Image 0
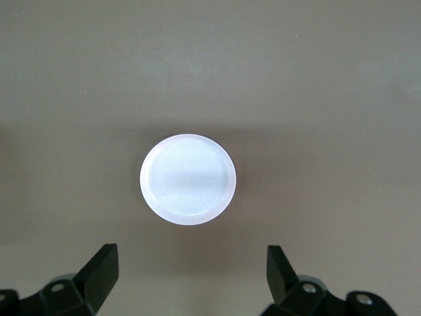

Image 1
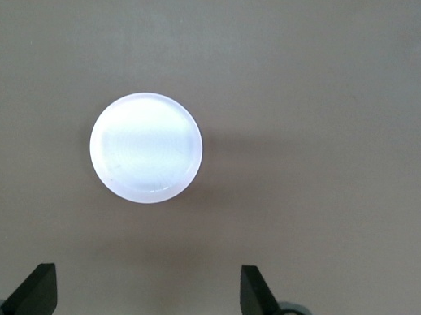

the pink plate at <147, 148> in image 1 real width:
0.186 m.
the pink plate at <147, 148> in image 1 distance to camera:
0.533 m.
